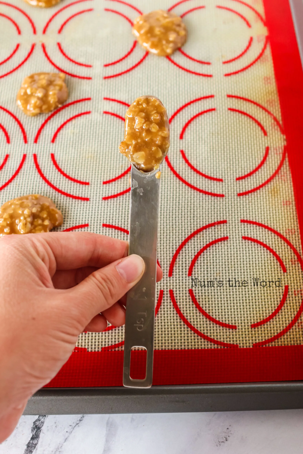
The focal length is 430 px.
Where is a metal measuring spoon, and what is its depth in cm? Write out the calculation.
Position in the image: (142, 248)
Opposite edges: (138, 387), (149, 96)
Size in the image = √((149 − 138)² + (387 − 96)²) = 291 px
Actual size ≈ 13.6 cm
Depth = focal length × actual size / size in the image = 430 × 13.6 / 291 = 20.1 cm
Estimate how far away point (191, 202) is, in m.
0.269
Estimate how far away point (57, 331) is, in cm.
16.6
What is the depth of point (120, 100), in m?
0.296
